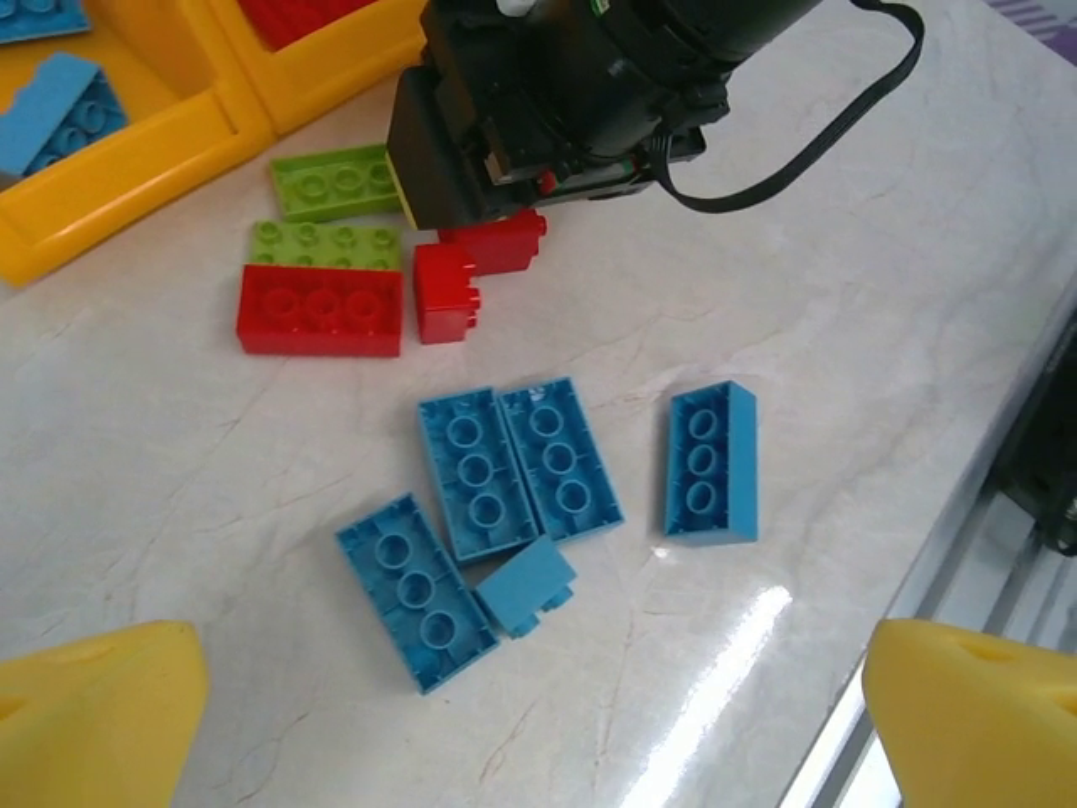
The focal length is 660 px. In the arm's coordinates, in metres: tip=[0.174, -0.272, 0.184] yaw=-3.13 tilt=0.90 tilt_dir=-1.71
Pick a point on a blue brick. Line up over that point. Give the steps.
Blue brick: pixel (440, 630)
Where the gripper would land: (449, 687)
Offset right in the image ≈ -0.004 m
Offset up in the image ≈ 0.018 m
Image right, in the arm's axes = (cos(yaw), sin(yaw)) = (cos(-3.13), sin(-3.13)) = (-1.000, -0.012)
Image up, in the arm's axes = (-sin(yaw), cos(yaw)) = (0.012, -1.000)
Move = offset right * image right + offset up * image up = -0.004 * (-1.000, -0.012) + 0.018 * (0.012, -1.000) = (0.004, -0.018) m
New position = tip + move = (0.174, -0.272) + (0.004, -0.018) = (0.178, -0.290) m
Distance to move = sqrt(0.004^2 + (-0.018)^2) = 0.018 m
Already lined up (within 0.02 m)? 0.018 < 0.02, so yes
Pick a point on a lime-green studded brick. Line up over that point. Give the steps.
Lime-green studded brick: pixel (327, 186)
Where the gripper would land: (449, 687)
Offset right in the image ≈ -0.066 m
Offset up in the image ≈ 0.209 m
Image right, in the arm's axes = (cos(yaw), sin(yaw)) = (cos(-3.13), sin(-3.13)) = (-1.000, -0.012)
Image up, in the arm's axes = (-sin(yaw), cos(yaw)) = (0.012, -1.000)
Move = offset right * image right + offset up * image up = -0.066 * (-1.000, -0.012) + 0.209 * (0.012, -1.000) = (0.069, -0.208) m
New position = tip + move = (0.174, -0.272) + (0.069, -0.208) = (0.243, -0.480) m
Distance to move = sqrt(0.069^2 + (-0.208)^2) = 0.219 m
Already lined up (within 0.02 m)? 0.219 >= 0.02, so no
